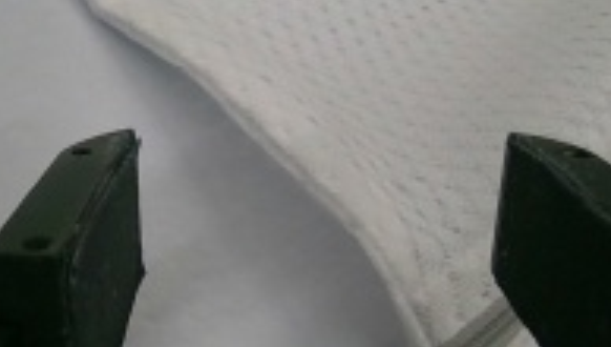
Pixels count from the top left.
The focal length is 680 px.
If you measured from the camera, would the point at column 262, row 165 or the point at column 48, row 203 be closer? Reply in plain English. The point at column 48, row 203, it seems.
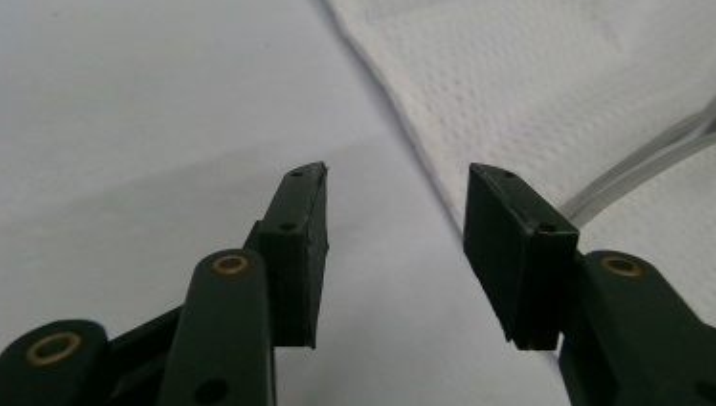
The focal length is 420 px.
If you measured from the camera, would the point at column 299, row 368 or the point at column 307, row 274 be closer? Reply in plain English. The point at column 307, row 274, it seems.
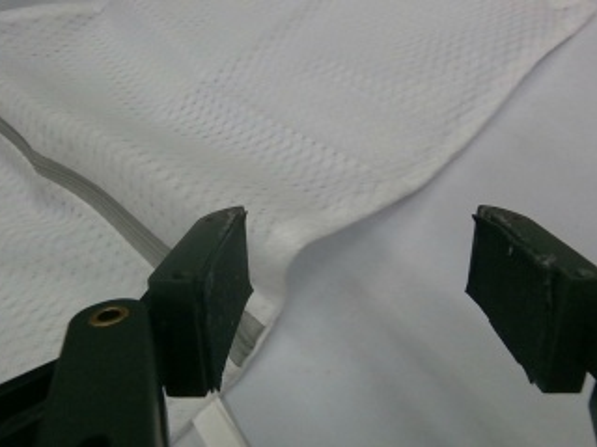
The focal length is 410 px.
If you measured from the camera, would the point at column 500, row 103 or the point at column 267, row 84 be closer? Reply in plain English. The point at column 500, row 103, it seems.
